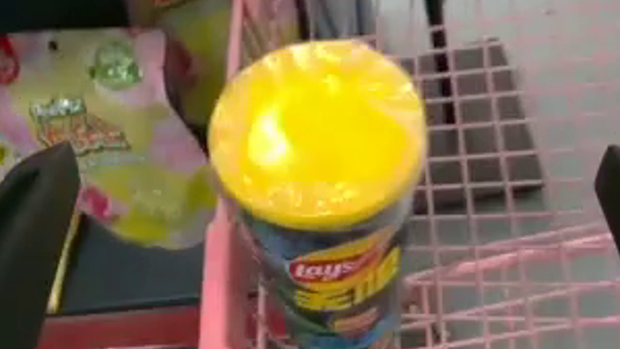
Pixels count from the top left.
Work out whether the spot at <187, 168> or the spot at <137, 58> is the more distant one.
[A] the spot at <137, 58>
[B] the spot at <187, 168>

[B] the spot at <187, 168>

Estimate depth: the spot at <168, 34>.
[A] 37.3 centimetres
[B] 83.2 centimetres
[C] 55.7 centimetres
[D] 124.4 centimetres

[C] 55.7 centimetres

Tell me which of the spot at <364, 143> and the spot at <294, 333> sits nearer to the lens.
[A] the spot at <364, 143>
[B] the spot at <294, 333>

[A] the spot at <364, 143>

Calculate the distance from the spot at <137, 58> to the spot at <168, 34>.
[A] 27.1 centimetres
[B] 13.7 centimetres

[B] 13.7 centimetres

